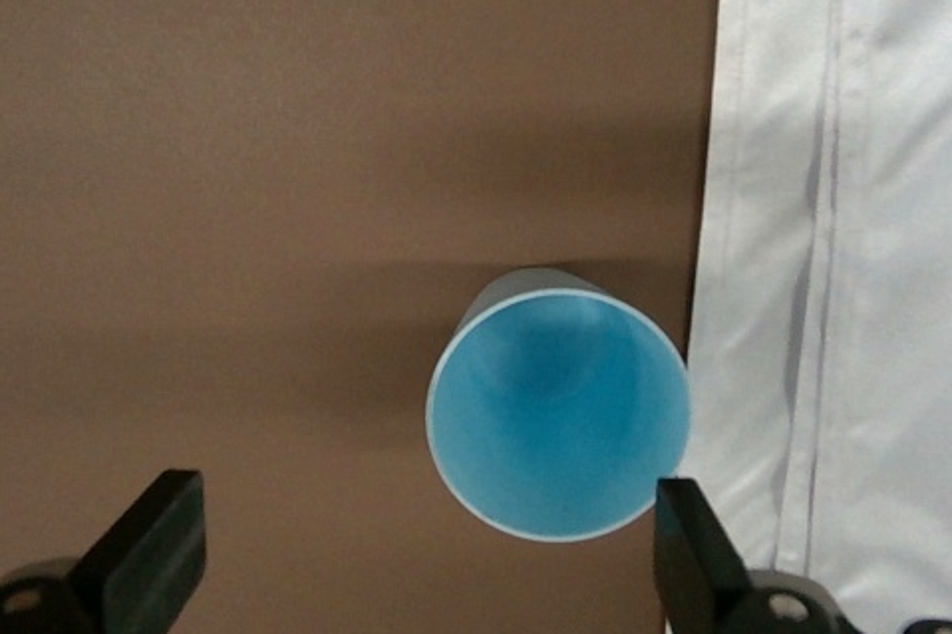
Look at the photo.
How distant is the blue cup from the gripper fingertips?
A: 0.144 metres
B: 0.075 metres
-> A
